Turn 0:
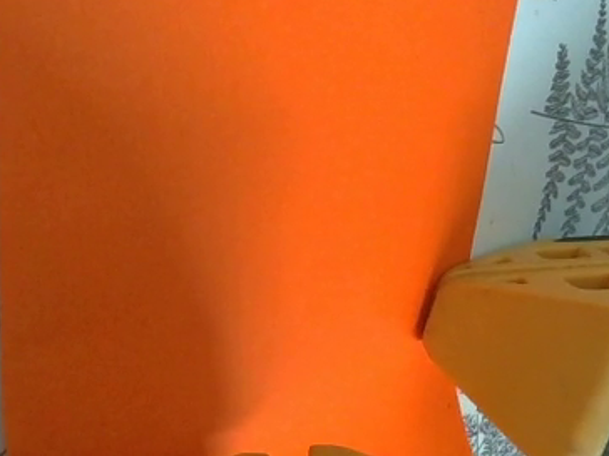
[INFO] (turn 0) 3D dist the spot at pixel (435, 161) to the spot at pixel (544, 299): 3 cm.
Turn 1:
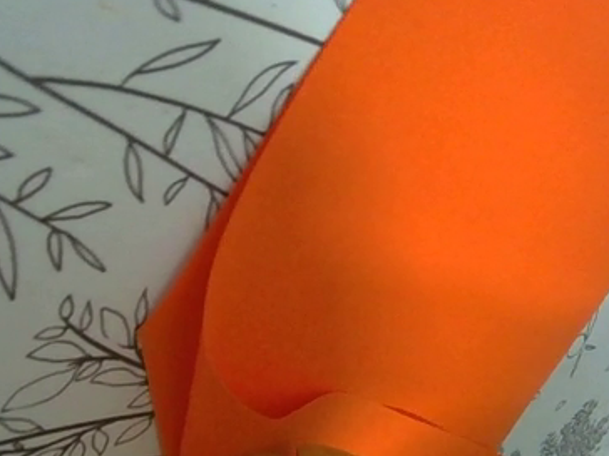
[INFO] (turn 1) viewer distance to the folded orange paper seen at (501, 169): 10 cm.
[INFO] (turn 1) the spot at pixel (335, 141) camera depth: 7 cm.
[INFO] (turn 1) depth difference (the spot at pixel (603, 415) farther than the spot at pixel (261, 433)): 9 cm.
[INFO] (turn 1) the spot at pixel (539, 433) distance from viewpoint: 16 cm.
